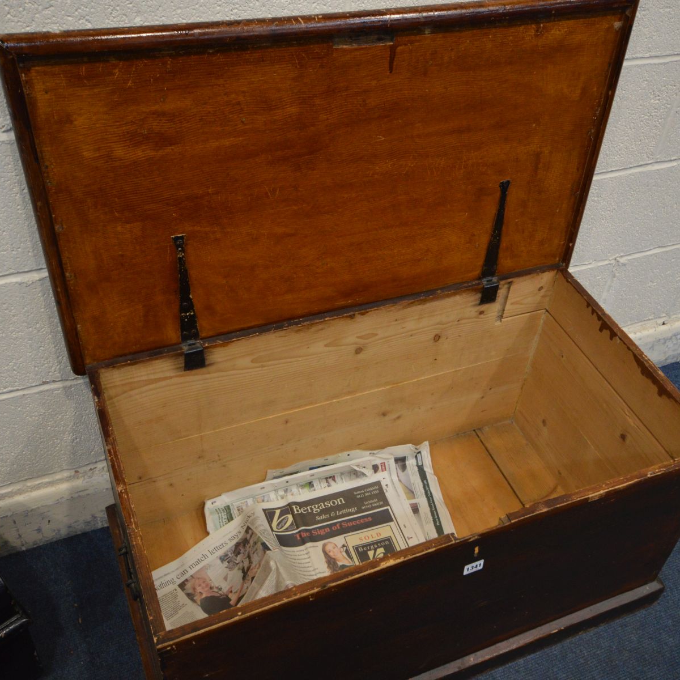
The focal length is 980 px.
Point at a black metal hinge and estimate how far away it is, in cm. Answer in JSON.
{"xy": [188, 313], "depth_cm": 157.7}
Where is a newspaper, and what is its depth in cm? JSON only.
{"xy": [304, 528], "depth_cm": 179.6}
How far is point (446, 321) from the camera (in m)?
1.847
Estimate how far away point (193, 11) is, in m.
1.372
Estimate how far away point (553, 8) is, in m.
1.471
